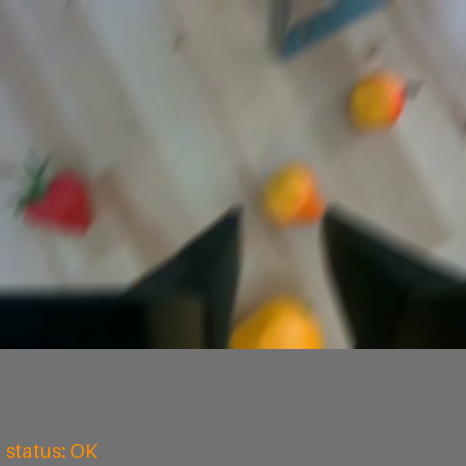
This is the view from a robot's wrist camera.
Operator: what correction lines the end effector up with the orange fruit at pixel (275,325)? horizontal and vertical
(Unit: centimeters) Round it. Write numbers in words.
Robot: Left by zero centimetres and down by seven centimetres
